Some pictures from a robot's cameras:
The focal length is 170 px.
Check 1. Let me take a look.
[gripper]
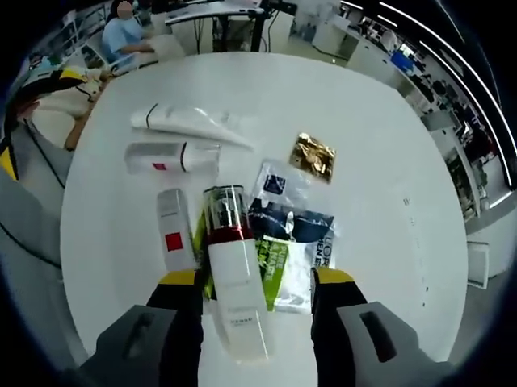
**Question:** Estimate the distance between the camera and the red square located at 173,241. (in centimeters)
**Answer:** Close to 13.6 cm.

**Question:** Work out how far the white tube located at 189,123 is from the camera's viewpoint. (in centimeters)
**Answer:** Depth: 19.9 cm.

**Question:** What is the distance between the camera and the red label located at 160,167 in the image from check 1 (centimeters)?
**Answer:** Roughly 17.8 cm from the viewpoint.

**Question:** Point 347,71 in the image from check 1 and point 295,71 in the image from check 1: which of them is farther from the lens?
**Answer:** point 347,71 in the image from check 1

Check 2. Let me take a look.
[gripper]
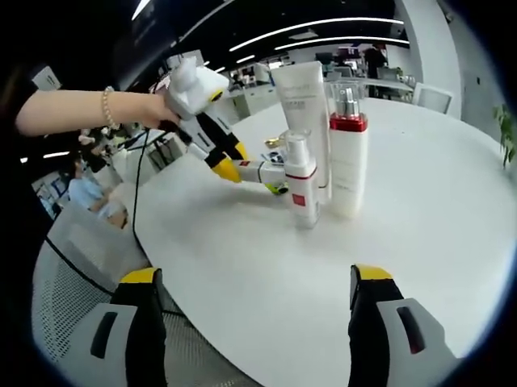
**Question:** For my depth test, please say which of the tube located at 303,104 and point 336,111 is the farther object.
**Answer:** The tube located at 303,104, I'd say.

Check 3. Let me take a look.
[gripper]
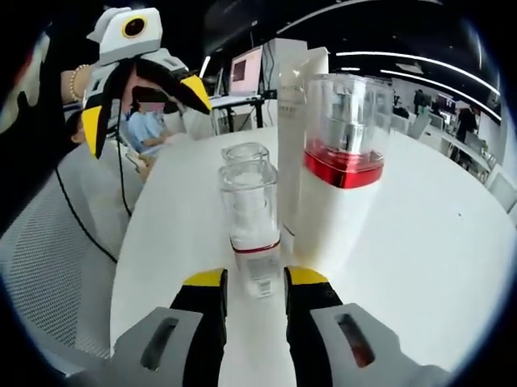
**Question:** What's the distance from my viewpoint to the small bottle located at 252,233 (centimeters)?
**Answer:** Its depth is about 8.7 cm.

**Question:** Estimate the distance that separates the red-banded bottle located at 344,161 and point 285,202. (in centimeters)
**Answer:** I'd say 9.3 cm.

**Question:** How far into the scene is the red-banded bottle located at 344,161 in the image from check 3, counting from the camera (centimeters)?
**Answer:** Maybe 6.8 cm.

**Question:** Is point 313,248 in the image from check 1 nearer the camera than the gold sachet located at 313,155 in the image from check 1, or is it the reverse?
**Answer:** Point 313,248 in the image from check 1 is closer to the camera.

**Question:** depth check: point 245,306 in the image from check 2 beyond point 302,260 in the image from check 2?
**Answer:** No

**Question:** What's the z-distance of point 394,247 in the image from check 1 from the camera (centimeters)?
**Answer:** The camera is 19.6 cm from point 394,247 in the image from check 1.

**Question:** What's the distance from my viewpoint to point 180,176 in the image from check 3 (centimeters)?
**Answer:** Point 180,176 in the image from check 3 sits about 36.9 cm away.

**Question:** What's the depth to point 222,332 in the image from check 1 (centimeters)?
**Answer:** Maybe 13.3 cm.

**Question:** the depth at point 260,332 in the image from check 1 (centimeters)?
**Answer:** Depth: 10.8 cm.

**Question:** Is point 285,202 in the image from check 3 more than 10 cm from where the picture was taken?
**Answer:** Yes

